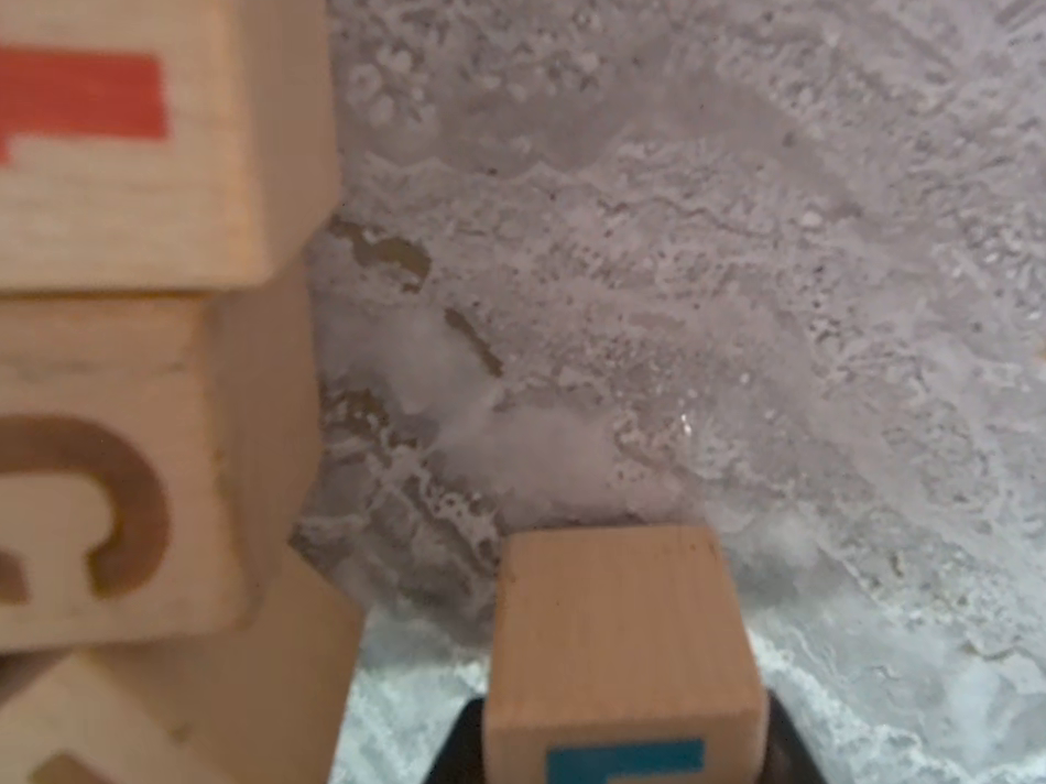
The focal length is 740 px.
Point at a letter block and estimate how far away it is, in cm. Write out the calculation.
Location: (623, 728)
Opposite edges: (483, 726), (765, 714)
Size in the image = √((765 - 483)² + (726 - 714)²) = 282 px
Physical size ≈ 2.9 cm
Distance from the camera = focal length × physical size / size in the image = 740 × 2.9 / 282 = 7.6 cm
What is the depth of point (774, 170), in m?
0.09
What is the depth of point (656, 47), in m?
0.08
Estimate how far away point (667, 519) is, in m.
0.10
